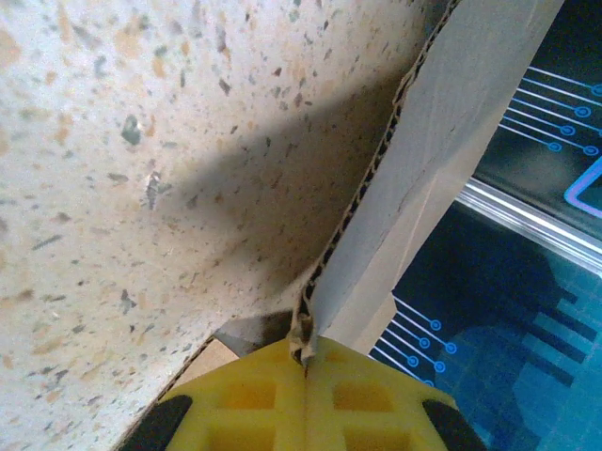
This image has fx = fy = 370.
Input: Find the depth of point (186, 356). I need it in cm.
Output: 10.4
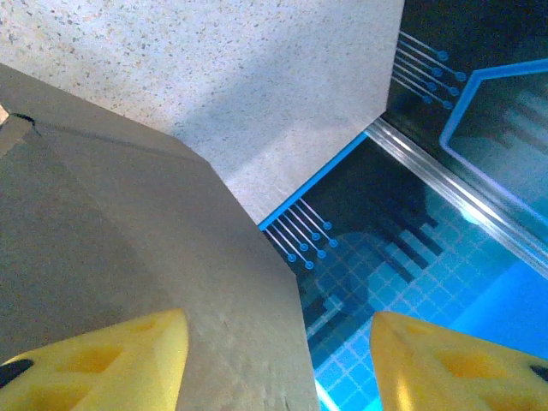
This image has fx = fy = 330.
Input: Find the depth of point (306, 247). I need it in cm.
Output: 76.7
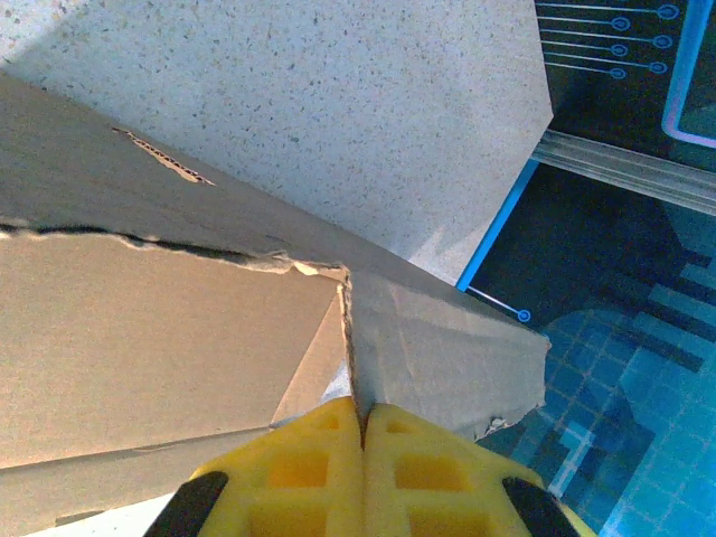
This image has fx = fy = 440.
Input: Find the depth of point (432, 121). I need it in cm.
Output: 41.0
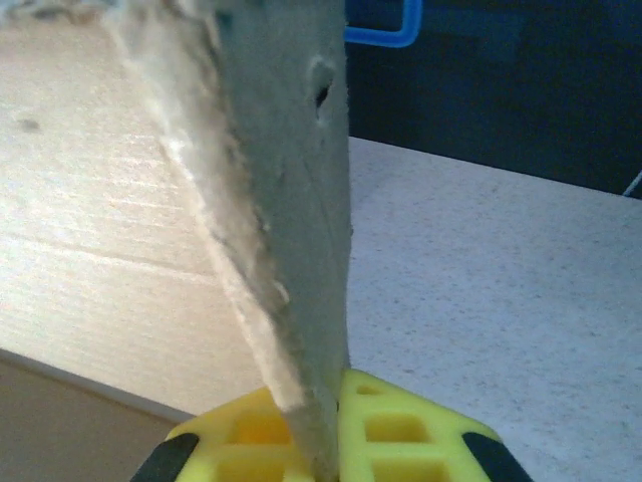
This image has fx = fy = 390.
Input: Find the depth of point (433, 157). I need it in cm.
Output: 52.1
